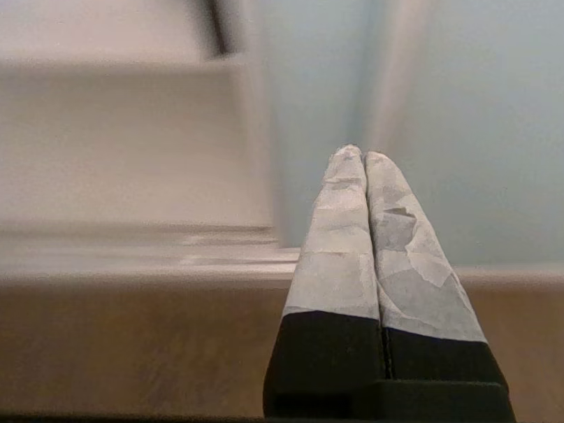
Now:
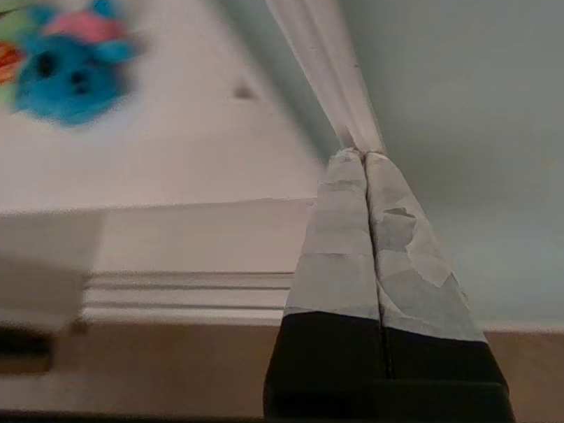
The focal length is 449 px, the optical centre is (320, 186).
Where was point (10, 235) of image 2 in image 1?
out of view
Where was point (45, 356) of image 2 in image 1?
out of view
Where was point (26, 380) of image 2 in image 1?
out of view
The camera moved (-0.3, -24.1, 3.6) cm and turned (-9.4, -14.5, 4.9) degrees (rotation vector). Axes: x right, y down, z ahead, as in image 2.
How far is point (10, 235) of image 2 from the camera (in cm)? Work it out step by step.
In image 1: out of view, so can't triangulate
Depth by eye ≈ 86.7 cm
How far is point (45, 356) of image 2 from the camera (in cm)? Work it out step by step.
In image 1: out of view, so can't triangulate
Depth by eye ≈ 112.2 cm
